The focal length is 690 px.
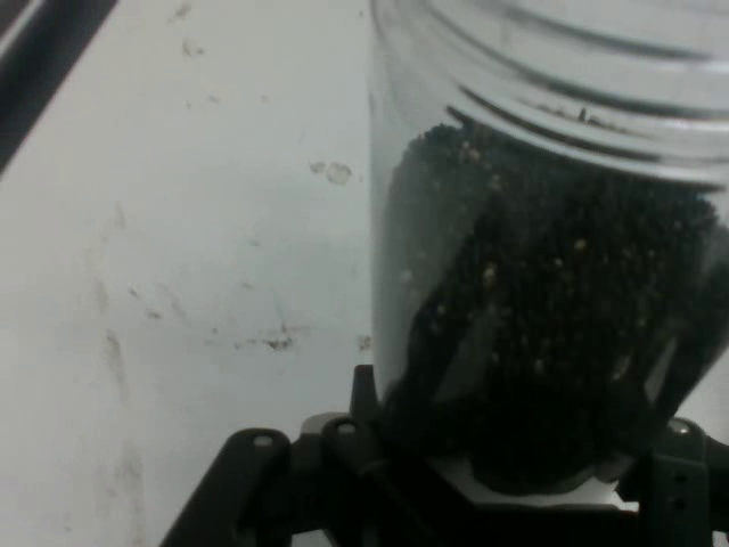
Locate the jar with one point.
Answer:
(548, 285)

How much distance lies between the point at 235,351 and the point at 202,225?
6.9 cm

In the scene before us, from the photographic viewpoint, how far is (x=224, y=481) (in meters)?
0.114

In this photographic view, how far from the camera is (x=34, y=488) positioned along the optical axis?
24.3cm

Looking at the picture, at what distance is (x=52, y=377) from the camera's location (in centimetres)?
26.8

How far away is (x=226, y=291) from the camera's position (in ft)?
0.950

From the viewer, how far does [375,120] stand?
0.347m

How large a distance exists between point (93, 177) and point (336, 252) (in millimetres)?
124

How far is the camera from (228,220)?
1.024ft

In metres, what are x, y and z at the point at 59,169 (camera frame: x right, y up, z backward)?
(-0.145, 0.049, -0.331)

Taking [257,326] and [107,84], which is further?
[107,84]

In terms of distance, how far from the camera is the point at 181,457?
0.248 metres

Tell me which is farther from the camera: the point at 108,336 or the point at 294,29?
the point at 294,29

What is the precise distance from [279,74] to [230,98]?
3.1 cm

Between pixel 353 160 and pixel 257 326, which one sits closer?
pixel 257 326

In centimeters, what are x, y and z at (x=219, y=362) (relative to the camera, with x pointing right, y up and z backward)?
(-5.7, -3.5, -27.0)

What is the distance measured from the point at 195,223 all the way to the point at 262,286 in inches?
1.88

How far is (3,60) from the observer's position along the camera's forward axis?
0.507 metres
